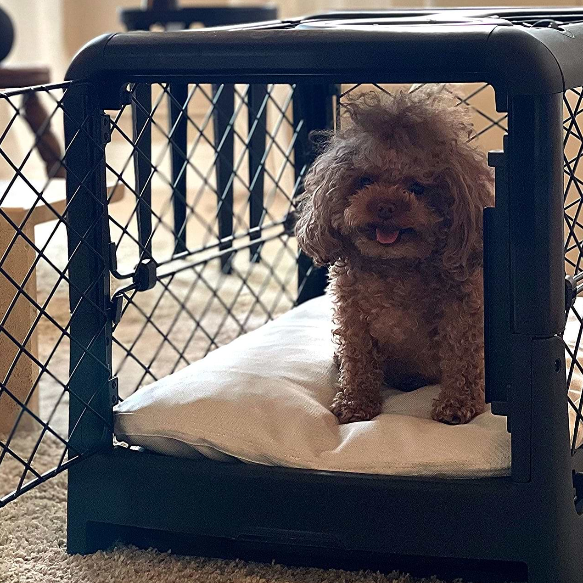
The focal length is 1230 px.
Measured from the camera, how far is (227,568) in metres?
1.12

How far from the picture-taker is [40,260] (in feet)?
6.58

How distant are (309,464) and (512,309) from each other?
23 cm

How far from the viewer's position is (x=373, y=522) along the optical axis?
1066mm

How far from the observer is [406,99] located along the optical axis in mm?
1124

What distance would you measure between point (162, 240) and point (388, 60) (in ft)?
5.88

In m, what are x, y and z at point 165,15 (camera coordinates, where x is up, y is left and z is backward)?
(0.56, 0.26, -2.47)

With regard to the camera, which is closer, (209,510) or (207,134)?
(209,510)

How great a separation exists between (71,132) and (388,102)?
290 millimetres

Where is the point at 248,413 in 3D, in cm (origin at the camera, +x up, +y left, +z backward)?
(-11, 4, -112)

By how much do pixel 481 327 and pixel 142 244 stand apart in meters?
0.34

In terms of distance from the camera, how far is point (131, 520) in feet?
3.70

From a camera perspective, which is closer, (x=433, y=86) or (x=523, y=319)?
(x=523, y=319)

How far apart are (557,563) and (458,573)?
0.10 meters

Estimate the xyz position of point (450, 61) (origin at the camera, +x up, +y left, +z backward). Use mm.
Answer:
(181, -125, -970)

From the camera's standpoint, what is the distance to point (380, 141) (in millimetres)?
1114

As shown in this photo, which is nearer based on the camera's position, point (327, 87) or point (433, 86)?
point (433, 86)

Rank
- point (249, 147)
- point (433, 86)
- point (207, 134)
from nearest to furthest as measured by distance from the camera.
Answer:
point (433, 86) < point (249, 147) < point (207, 134)

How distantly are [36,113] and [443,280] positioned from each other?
1727 millimetres

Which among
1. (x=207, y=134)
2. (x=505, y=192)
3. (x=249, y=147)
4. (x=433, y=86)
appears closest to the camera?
(x=505, y=192)

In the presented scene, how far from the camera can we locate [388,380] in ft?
4.13

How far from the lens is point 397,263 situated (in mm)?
1168

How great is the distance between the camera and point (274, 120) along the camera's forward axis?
2980 mm
